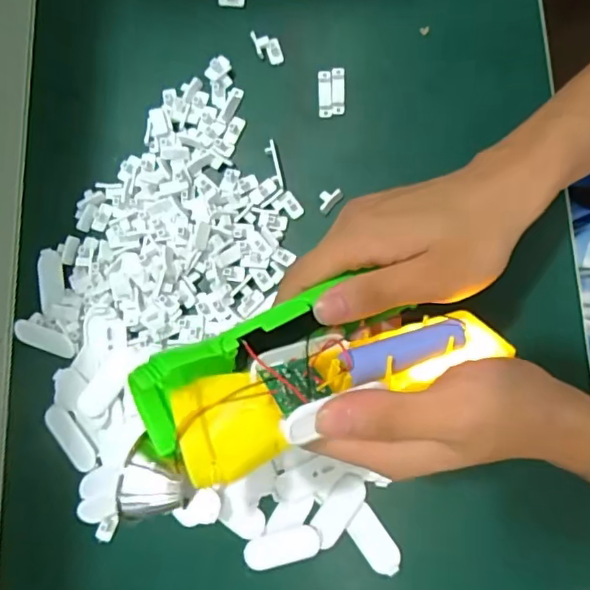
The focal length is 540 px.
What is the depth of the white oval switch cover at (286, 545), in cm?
34.0
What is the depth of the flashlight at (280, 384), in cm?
25.0
